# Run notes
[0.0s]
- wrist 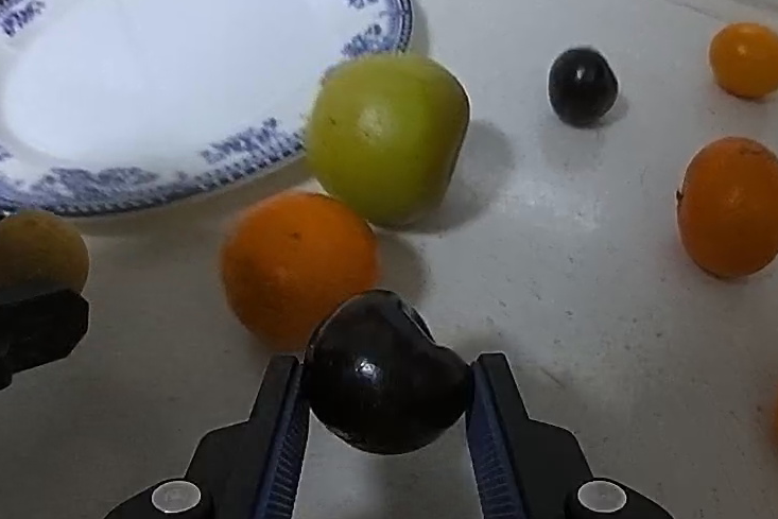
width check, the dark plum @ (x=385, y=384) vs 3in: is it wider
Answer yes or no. no
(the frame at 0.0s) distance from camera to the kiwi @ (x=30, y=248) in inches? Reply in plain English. I'd estimate 5.1in.
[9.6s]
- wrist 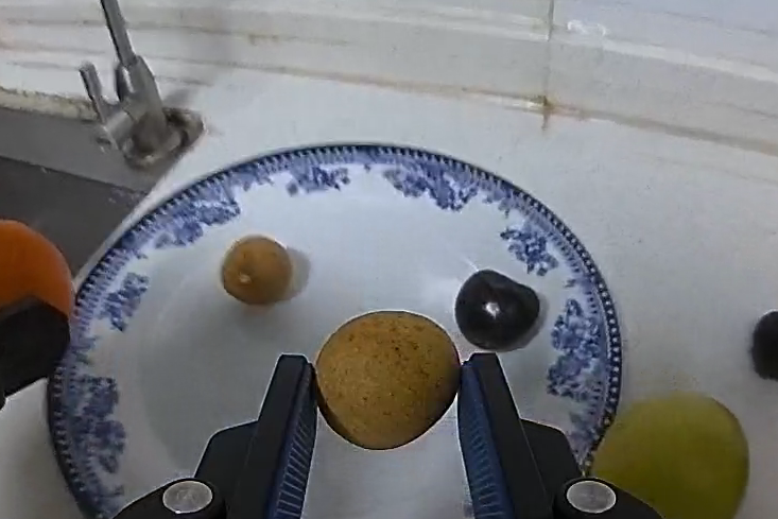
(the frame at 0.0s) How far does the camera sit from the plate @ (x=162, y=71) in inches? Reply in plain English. Its depth is about 10.1in.
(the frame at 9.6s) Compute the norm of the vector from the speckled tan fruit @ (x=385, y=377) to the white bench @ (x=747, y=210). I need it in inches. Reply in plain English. ~10.0in
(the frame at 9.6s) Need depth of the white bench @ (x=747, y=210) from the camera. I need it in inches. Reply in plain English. Depth: 11.3in.
